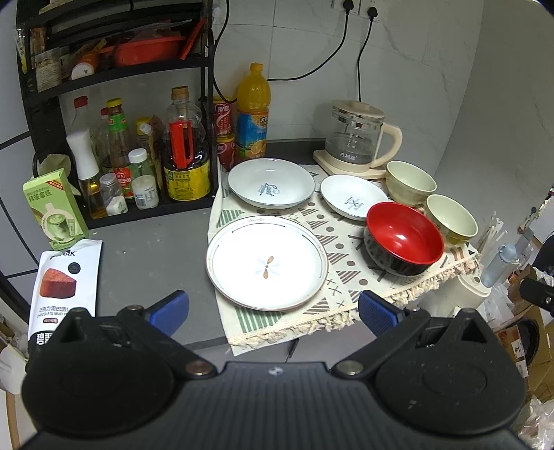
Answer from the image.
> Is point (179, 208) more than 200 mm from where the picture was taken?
Yes.
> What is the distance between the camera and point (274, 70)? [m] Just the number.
0.583
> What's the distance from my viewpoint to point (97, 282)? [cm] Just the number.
37.7
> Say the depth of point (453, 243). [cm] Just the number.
47.7
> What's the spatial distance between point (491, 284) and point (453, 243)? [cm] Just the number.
55.6
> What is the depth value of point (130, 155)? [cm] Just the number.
43.3
